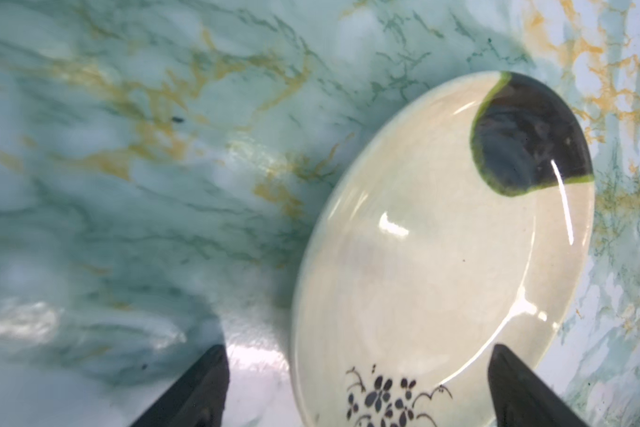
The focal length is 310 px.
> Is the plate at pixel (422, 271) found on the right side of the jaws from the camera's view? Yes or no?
Yes.
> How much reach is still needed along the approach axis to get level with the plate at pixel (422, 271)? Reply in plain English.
The forward offset of the plate at pixel (422, 271) from the gripper's fingertips along the gripper's pointing direction is 0.039 meters.
